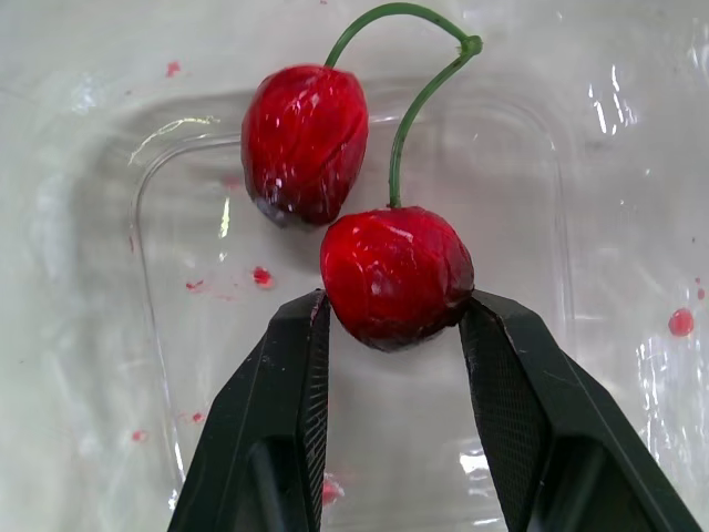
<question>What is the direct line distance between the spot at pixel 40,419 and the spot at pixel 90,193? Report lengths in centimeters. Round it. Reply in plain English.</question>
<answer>Roughly 6 centimetres.</answer>
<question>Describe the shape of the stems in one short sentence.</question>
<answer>The stems are thin and curved, meeting at one end.</answer>
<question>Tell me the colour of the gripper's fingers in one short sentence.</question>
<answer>The gripper's fingers are black.</answer>
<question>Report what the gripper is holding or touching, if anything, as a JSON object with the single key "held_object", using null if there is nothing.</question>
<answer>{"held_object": "red cherry"}</answer>
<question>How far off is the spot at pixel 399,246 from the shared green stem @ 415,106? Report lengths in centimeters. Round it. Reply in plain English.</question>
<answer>Somewhere around 4 centimetres.</answer>
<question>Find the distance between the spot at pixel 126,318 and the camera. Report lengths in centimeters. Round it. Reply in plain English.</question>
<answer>Looks like 11 centimetres.</answer>
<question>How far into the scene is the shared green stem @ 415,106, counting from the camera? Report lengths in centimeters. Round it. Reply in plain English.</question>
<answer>It's roughly 10 centimetres from the lens.</answer>
